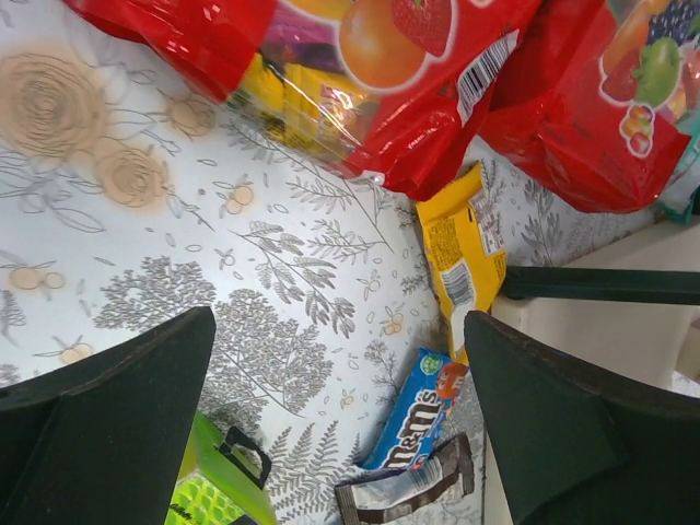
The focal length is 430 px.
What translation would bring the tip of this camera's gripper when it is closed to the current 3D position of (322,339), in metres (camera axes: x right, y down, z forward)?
(-0.011, 0.030, 0.133)

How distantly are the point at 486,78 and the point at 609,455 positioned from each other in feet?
0.576

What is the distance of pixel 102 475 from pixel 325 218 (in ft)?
0.596

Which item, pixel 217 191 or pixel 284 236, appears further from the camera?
pixel 284 236

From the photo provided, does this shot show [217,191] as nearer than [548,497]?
No

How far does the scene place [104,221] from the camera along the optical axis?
0.198 metres

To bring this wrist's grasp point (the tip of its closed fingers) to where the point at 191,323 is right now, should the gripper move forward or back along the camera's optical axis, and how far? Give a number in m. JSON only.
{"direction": "back", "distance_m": 0.021}

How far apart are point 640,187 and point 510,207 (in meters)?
0.079

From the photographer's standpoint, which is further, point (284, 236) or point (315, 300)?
point (315, 300)

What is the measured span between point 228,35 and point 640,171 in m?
0.238

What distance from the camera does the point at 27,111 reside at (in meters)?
0.170

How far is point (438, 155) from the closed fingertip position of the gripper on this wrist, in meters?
0.087

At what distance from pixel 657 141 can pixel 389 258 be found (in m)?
0.170

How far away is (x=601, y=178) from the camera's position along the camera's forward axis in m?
0.242

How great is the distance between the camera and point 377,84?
164mm

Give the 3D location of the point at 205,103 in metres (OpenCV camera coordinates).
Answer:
(-0.063, -0.075, 0.196)

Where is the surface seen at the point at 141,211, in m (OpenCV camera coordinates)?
(-0.095, -0.026, 0.204)

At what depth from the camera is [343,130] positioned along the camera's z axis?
0.166 metres

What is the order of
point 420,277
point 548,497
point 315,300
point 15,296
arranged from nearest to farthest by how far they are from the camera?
point 548,497
point 15,296
point 315,300
point 420,277

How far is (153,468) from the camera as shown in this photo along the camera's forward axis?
10.4 cm

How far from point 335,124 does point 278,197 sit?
7.4cm

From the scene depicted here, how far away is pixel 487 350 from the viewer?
12.7 centimetres

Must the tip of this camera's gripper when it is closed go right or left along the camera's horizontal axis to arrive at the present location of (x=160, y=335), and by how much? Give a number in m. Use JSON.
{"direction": "left", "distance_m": 0.046}

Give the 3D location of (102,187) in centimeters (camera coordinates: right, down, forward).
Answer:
(-10.8, -3.6, 19.2)

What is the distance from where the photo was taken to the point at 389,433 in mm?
326

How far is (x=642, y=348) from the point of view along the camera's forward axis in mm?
428

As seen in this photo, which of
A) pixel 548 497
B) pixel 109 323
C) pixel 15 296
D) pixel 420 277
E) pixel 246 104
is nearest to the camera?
pixel 548 497
